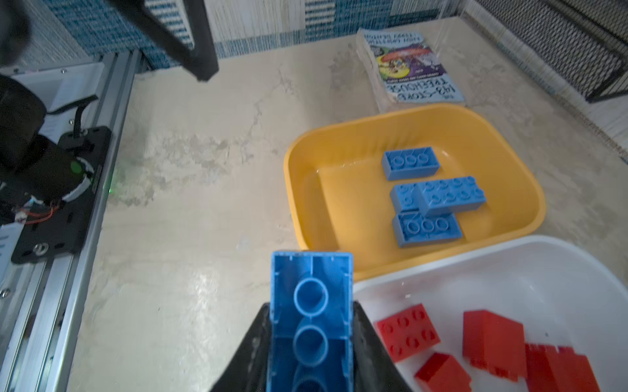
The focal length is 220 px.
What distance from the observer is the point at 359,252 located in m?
0.252

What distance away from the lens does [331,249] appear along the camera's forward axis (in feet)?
0.839

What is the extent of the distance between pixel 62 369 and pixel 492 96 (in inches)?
25.67

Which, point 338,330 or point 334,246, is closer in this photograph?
point 338,330

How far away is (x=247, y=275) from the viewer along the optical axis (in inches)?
9.79

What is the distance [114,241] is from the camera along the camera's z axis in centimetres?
27.3

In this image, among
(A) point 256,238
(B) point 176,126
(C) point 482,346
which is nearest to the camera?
(C) point 482,346

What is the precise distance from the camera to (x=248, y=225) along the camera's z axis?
0.276 meters

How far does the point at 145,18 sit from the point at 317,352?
182mm

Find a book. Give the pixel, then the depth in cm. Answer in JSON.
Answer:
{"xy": [411, 68], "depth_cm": 37.5}

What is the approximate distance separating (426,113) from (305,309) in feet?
0.905

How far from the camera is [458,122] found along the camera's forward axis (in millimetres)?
278

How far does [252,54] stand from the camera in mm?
452

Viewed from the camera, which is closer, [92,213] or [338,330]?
[338,330]

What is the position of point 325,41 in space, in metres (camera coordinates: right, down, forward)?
(0.032, -0.299, 0.465)

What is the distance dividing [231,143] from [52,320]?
10.73 inches

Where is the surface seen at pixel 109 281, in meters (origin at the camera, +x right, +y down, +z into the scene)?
(-0.228, 0.095, 0.250)

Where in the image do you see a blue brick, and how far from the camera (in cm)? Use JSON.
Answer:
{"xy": [311, 271], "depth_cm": 8.8}

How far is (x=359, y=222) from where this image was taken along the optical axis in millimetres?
270
